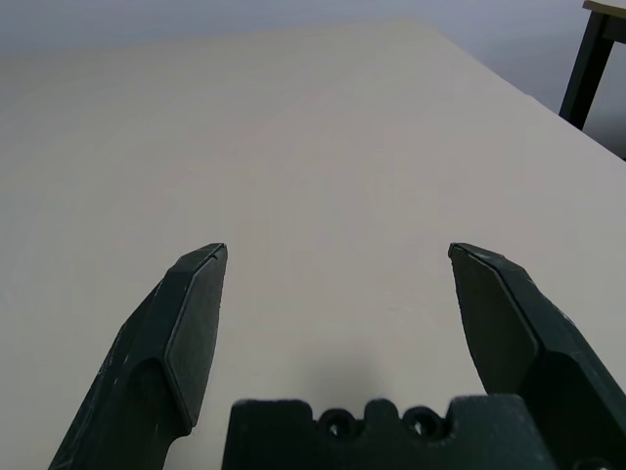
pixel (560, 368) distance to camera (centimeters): 7.6
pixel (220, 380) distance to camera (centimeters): 19.7
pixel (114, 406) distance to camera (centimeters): 6.3
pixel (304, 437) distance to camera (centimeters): 5.8
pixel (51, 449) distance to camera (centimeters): 17.7
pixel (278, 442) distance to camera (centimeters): 5.7
